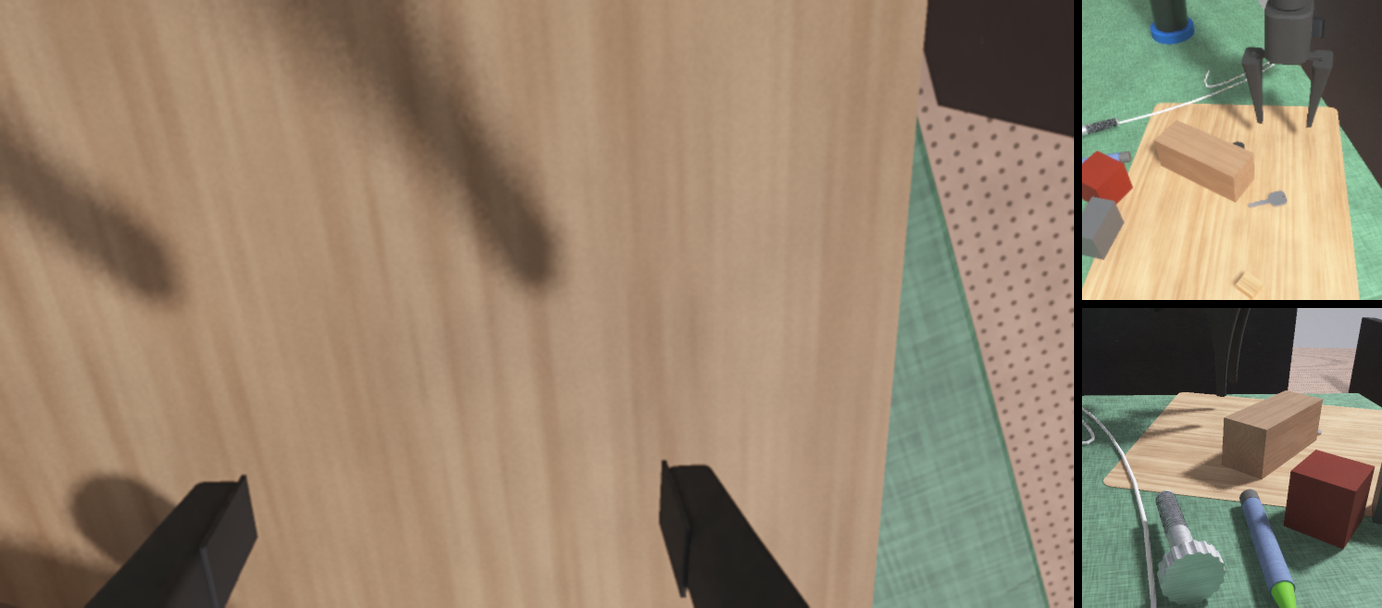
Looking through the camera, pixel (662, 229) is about 5.3 in away.
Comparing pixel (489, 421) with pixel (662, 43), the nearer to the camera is pixel (662, 43).
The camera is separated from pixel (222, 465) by 5.9 in.
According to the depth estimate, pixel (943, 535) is 6.4 in from the camera.
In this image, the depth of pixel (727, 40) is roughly 4.8 in.
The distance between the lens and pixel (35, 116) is 4.8 in.
